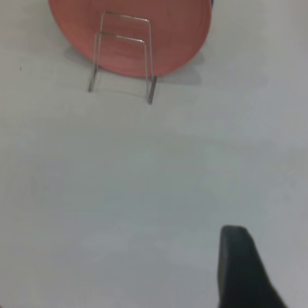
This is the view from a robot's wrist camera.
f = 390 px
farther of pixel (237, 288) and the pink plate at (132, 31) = pink plate at (132, 31)
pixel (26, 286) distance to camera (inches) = 16
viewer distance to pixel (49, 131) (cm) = 50
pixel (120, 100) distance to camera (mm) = 534
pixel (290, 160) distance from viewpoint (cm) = 51
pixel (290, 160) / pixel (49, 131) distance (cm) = 31
